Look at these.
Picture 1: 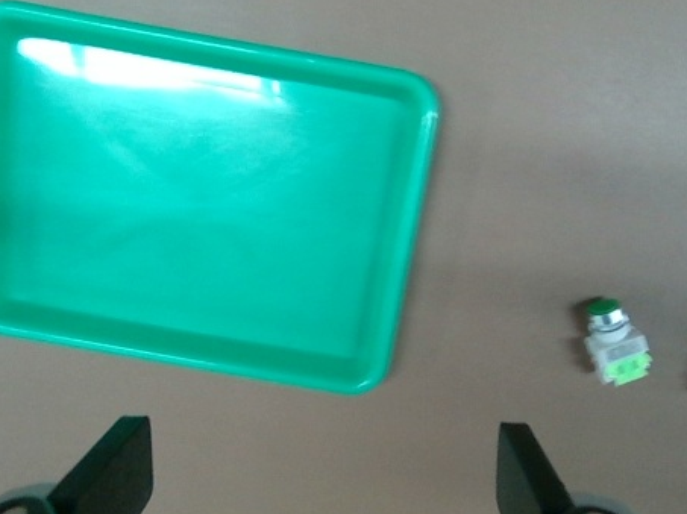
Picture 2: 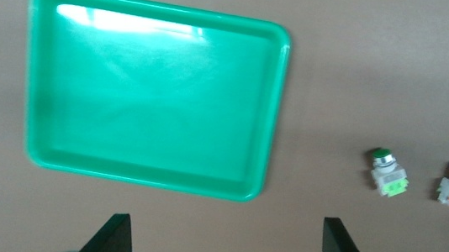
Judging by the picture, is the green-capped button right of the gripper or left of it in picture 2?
Right.
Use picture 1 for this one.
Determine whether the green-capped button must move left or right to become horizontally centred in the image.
Left.
